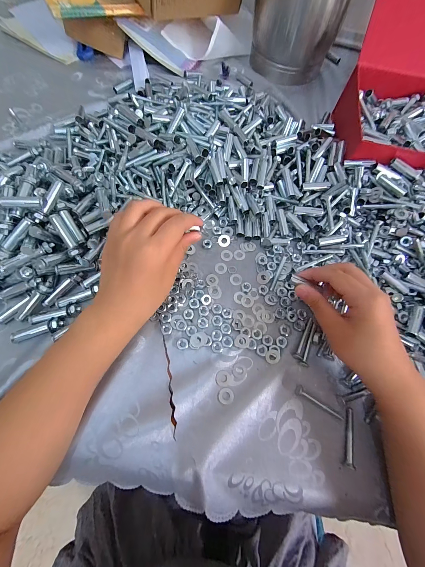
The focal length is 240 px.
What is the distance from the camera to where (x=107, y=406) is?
0.250 m

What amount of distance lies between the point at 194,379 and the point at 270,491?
0.130 metres

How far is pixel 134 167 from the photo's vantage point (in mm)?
327

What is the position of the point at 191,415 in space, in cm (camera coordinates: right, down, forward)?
(-2.2, 13.9, 24.9)

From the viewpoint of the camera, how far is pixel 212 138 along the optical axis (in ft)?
1.106

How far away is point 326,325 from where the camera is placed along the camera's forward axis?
23.7cm

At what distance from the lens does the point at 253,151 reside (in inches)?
14.47

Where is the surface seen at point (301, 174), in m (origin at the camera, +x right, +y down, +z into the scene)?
(0.132, -0.162, 0.352)

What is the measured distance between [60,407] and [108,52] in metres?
0.630

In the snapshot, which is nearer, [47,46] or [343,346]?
[343,346]

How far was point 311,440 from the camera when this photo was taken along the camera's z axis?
25.0cm

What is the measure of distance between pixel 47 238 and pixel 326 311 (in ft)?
1.047

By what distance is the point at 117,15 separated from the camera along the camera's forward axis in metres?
0.410

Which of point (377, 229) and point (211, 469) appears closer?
point (211, 469)

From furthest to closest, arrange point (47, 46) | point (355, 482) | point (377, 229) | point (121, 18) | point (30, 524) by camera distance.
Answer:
point (30, 524) > point (47, 46) > point (121, 18) > point (377, 229) > point (355, 482)

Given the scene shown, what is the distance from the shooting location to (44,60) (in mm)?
454

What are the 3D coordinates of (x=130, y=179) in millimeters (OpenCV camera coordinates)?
(-114, -145, 329)

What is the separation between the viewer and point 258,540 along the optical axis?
0.312m

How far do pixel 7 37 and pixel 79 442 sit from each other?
745 millimetres

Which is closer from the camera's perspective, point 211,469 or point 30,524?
point 211,469

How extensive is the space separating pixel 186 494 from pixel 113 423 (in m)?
0.103

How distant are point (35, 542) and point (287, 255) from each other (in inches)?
46.13

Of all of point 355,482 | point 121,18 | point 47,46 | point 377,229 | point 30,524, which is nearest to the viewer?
point 355,482
